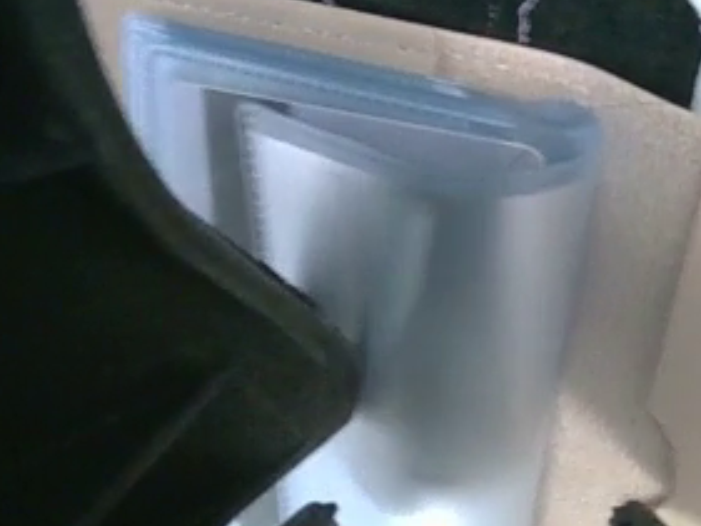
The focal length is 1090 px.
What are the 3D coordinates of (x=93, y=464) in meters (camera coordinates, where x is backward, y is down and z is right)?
(-0.102, 0.019, -0.023)

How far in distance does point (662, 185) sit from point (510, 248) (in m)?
0.02

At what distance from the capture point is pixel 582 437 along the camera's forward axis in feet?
0.53

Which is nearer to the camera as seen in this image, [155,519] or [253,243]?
[155,519]

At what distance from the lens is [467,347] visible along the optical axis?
14.7 centimetres

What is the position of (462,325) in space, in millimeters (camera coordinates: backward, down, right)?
(-145, 8, 15)

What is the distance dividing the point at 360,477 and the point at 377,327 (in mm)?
26

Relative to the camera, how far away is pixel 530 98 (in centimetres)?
14.7

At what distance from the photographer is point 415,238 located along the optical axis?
0.463 feet

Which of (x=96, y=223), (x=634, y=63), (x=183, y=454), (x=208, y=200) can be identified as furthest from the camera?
(x=208, y=200)

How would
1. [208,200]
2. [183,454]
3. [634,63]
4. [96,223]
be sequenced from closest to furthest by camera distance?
[96,223], [183,454], [634,63], [208,200]

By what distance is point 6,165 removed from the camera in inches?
2.92

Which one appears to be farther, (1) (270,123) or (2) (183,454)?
(1) (270,123)

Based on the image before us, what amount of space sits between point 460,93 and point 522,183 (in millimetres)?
18

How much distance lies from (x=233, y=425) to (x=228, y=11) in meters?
0.07

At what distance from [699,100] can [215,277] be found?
7.2 centimetres

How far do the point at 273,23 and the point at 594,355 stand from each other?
6.7 centimetres

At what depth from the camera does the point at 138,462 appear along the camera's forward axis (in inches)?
4.12

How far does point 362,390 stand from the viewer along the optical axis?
0.504 ft

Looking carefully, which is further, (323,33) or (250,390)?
(323,33)

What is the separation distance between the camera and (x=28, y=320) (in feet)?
0.29

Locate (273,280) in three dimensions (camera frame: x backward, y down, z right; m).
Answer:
(-0.117, 0.002, -0.008)

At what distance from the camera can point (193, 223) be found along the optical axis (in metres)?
0.10
